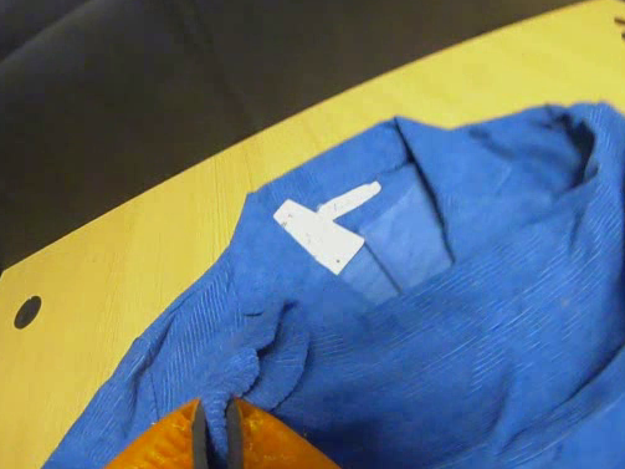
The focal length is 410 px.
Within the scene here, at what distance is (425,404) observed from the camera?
177 millimetres

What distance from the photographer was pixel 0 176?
36.8 centimetres

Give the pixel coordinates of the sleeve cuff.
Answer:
(266, 360)

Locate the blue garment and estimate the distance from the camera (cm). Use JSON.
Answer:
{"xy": [527, 335], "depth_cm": 18.2}

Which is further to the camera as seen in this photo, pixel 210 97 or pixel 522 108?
pixel 210 97

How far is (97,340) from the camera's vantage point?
33.7 cm

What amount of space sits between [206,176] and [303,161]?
0.125 m

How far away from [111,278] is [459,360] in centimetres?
36.1

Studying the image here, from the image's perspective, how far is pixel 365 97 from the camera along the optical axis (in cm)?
45.8

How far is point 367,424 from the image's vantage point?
0.178 m

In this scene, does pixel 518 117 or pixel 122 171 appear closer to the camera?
pixel 518 117

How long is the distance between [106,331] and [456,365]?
318 mm

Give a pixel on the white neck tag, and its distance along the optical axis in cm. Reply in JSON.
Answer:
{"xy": [326, 229], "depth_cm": 31.6}

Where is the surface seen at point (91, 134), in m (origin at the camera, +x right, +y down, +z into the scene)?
(-0.244, -0.131, 0.388)

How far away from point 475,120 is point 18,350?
58.8cm

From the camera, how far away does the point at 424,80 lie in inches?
17.45

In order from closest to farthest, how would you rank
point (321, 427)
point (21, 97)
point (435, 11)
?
point (321, 427) < point (21, 97) < point (435, 11)

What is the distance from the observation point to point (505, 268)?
216mm

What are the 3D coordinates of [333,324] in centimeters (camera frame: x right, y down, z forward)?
(1.5, 6.2, 24.4)

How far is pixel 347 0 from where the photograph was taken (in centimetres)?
37.6
